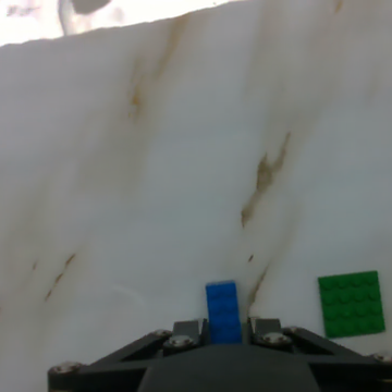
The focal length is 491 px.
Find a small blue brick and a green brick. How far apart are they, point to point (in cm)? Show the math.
Small blue brick: at (223, 311), depth ≈ 25.3 cm
Green brick: at (353, 303), depth ≈ 26.3 cm
Difference in the image plane ≈ 6.9 cm
Depth difference = 26.3 − 25.3 = 1.0 cm
Straight-line distance = √(difference in the image plane² + depth difference²) = √(6.9² + 1.0²) = 7.0 cm
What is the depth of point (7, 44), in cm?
26.1
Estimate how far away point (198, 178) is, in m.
0.265
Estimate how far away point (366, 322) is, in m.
0.263
